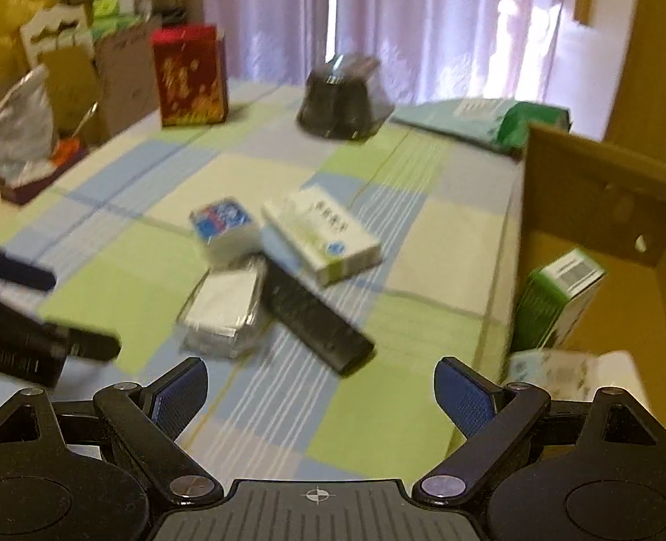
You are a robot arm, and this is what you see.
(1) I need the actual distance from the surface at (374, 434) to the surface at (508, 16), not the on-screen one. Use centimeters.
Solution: Looks like 142.7 centimeters.
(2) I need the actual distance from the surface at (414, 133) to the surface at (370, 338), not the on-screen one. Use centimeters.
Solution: Looks like 41.4 centimeters.
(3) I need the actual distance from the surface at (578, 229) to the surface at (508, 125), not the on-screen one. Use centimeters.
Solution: Looks like 21.3 centimeters.
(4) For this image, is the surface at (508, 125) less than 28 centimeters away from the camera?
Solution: No.
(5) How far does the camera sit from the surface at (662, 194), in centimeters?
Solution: Approximately 35.2 centimeters.
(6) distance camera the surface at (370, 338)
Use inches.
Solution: The camera is 12.9 inches from the surface at (370, 338).
